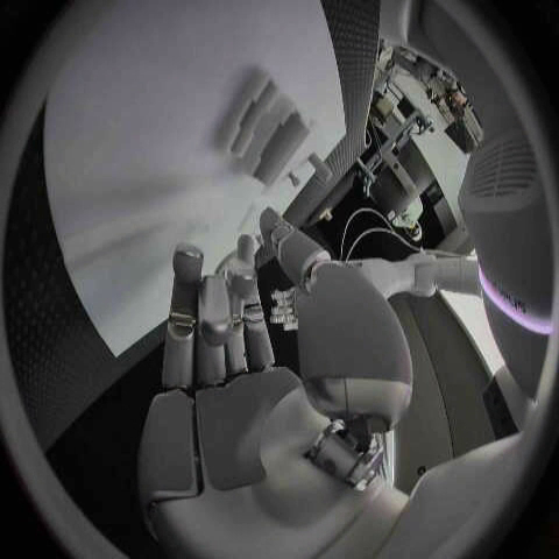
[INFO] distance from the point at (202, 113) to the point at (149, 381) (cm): 43.3
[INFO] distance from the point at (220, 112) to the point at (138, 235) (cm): 9.6
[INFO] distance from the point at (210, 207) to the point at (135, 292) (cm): 11.1
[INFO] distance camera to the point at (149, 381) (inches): 10.8
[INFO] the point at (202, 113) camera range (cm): 7.0
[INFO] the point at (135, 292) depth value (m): 0.128
